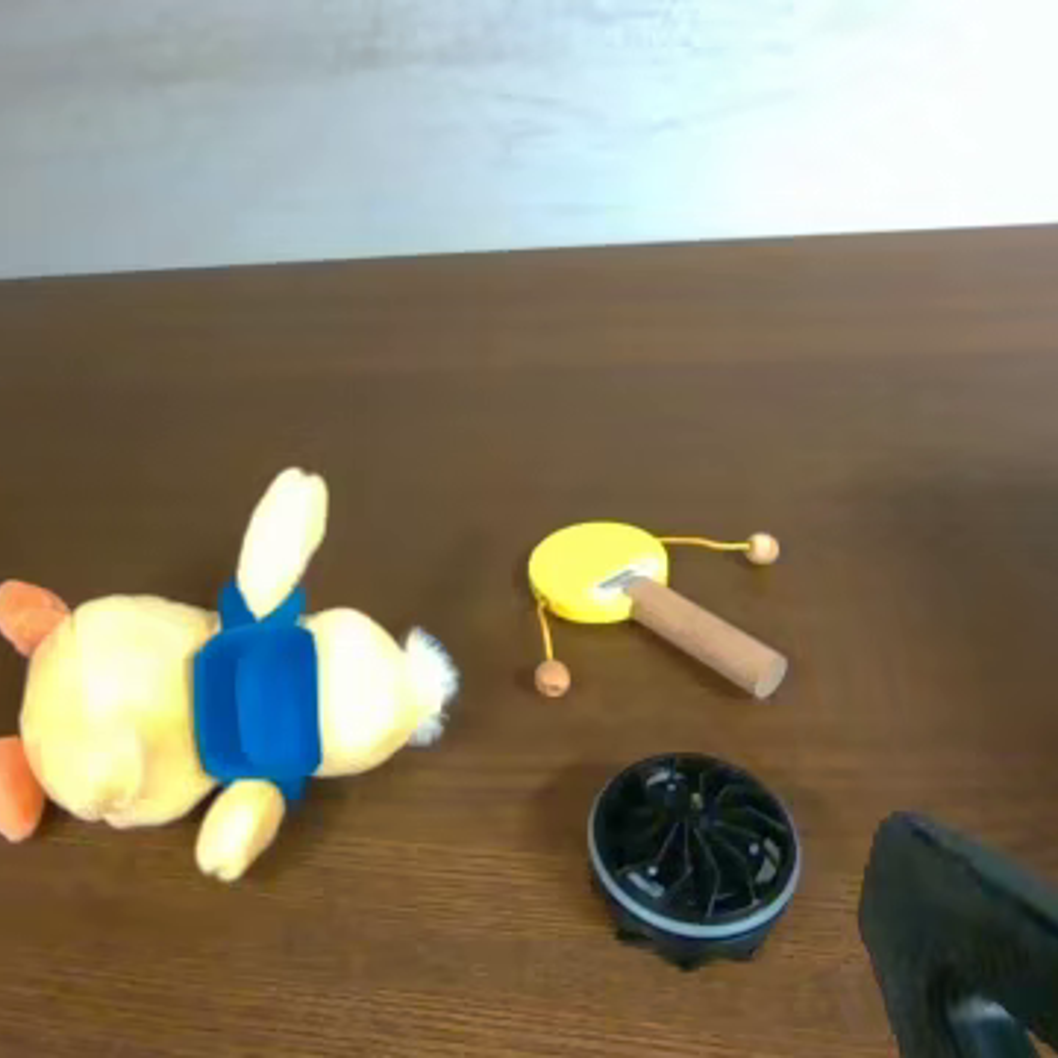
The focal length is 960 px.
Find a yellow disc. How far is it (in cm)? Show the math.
Location: (598, 548)
Edge pixels: (530, 573), (665, 573)
Apparent span = 665 − 530 = 135 px
Real span ≈ 4.8 cm
Distance = focal length × real span / apparent span = 960 × 4.8 / 135 = 34.1 cm
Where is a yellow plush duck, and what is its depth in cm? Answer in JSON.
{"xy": [257, 695], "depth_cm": 26.2}
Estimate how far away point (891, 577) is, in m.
0.338
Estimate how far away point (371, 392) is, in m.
0.488
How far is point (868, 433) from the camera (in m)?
0.409
